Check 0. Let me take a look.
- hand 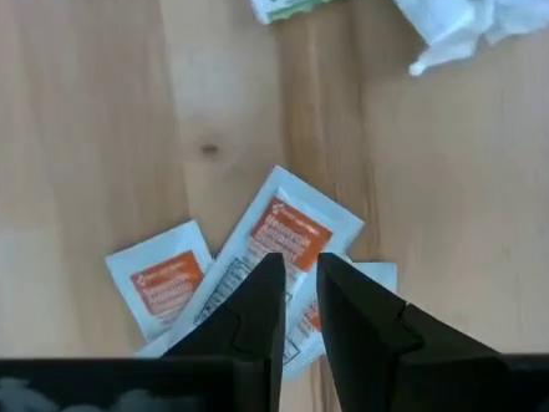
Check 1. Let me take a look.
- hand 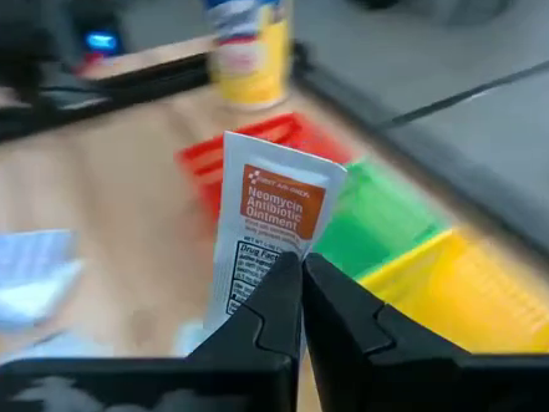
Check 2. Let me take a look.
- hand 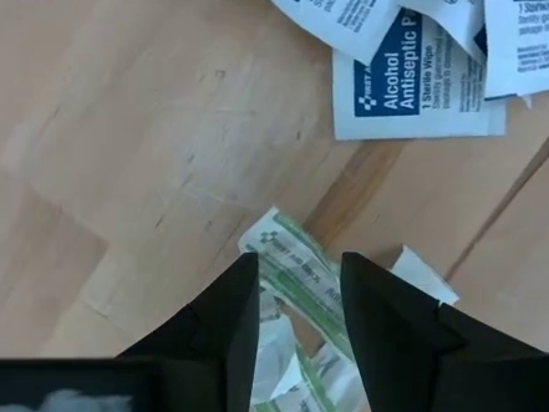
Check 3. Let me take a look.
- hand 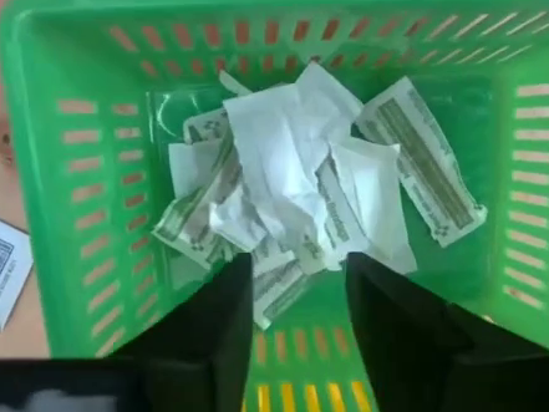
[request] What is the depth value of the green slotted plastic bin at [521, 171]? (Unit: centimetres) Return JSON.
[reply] {"estimate_cm": 13.9}
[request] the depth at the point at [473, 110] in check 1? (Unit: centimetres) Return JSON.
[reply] {"estimate_cm": 215.4}
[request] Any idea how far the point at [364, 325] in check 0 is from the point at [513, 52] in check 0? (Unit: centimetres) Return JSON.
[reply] {"estimate_cm": 8.9}
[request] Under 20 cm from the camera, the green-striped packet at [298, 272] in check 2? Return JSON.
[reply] {"estimate": true}
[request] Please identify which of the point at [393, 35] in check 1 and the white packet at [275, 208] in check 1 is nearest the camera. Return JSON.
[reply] {"estimate": "white packet at [275, 208] in check 1"}
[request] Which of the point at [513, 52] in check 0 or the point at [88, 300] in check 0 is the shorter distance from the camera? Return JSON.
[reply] {"estimate": "point at [513, 52] in check 0"}
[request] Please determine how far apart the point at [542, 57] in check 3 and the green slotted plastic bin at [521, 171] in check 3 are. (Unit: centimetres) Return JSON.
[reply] {"estimate_cm": 3.7}
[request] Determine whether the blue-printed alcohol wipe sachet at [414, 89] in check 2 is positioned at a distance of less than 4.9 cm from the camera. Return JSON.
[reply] {"estimate": false}
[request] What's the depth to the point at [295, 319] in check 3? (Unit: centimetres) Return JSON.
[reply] {"estimate_cm": 15.2}
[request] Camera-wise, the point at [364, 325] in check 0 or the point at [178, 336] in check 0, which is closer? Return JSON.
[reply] {"estimate": "point at [364, 325] in check 0"}
